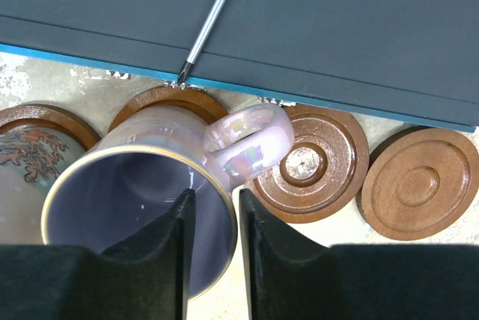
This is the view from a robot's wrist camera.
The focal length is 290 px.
<question>Is the coaster at (422, 181) left or right of the robot hand?</question>
<answer>Right</answer>
<question>From the fingertips, how far forward (along the gripper axis) is the coaster at (422, 181)?</question>
<answer>6.9 cm</answer>
